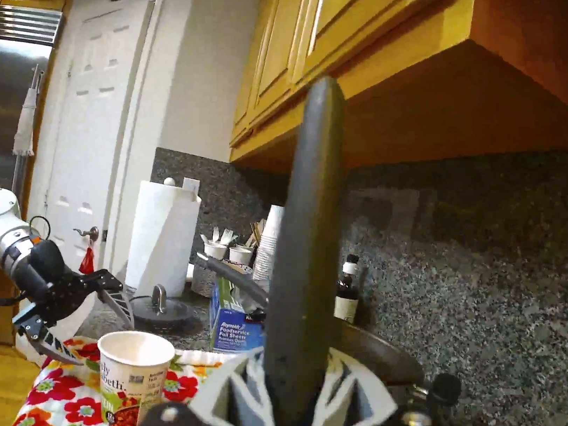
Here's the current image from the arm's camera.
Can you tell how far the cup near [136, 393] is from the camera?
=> Roughly 36.3 centimeters.
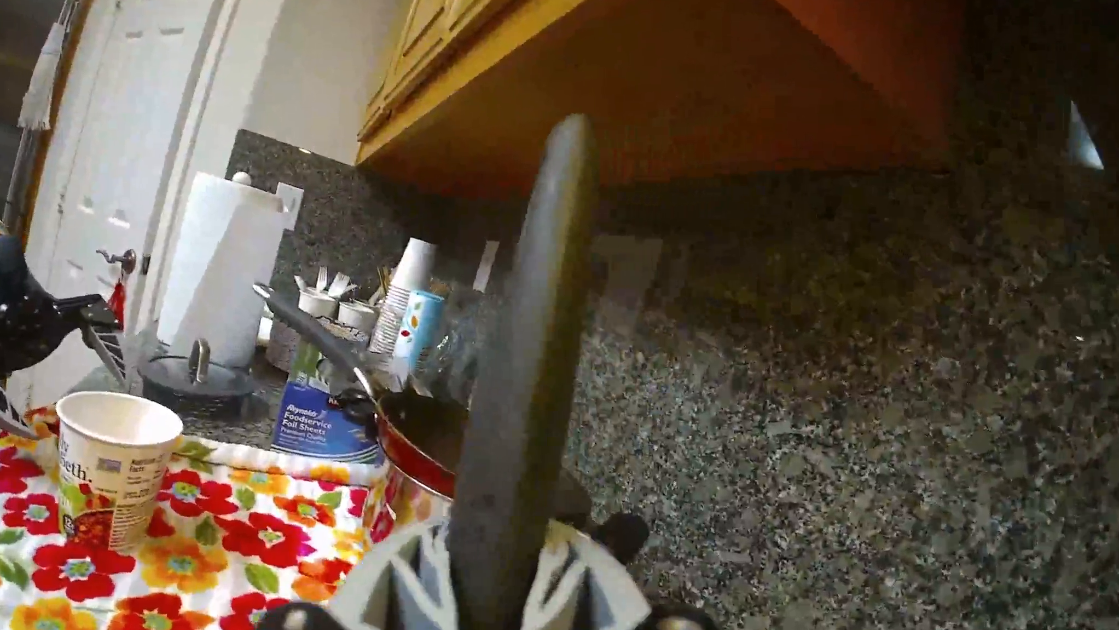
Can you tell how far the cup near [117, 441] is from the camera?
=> Roughly 32.7 centimeters.
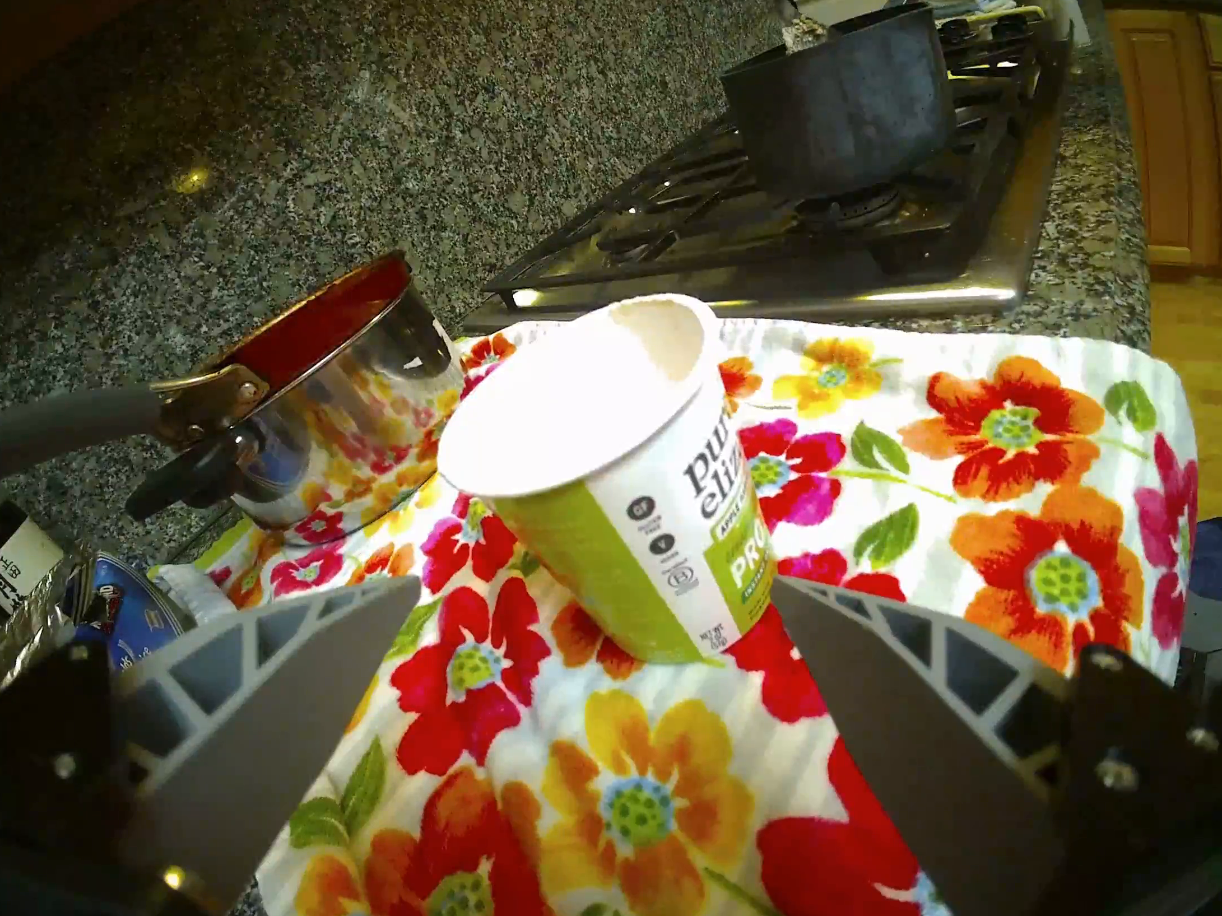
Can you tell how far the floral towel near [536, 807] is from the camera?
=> Roughly 15.1 centimeters.
